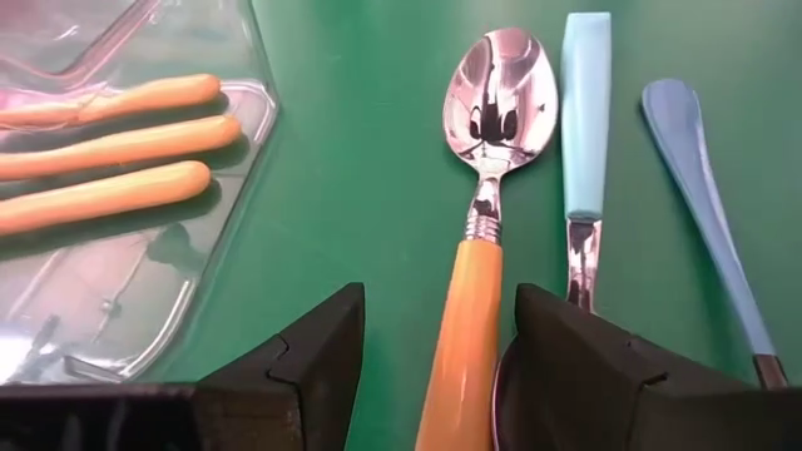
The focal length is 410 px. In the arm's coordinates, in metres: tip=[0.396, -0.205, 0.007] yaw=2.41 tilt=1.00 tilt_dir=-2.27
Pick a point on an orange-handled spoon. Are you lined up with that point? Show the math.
Orange-handled spoon: pixel (483, 226)
Going straight down, the gripper lands at: (442, 300)
Gap right in the image ≈ 0.013 m
Gap up in the image ≈ 0.023 m
Image right, in the arm's axes = (cos(yaw), sin(yaw)) = (cos(2.41), sin(2.41)) = (-0.744, 0.668)
Image up, in the arm's axes = (-sin(yaw), cos(yaw)) = (-0.668, -0.744)
Move = gap right × image right + gap up × image up = 0.013 × (-0.744, 0.668) + 0.023 × (-0.668, -0.744) = (-0.025, -0.008) m
Goal = tip + move = (0.396, -0.205) + (-0.025, -0.008) = (0.371, -0.213) m
Distance to move = √((-0.025)² + (-0.008)²) = 0.026 m
Lined up (within 0.02 m)? 0.026 ≥ 0.02, so no
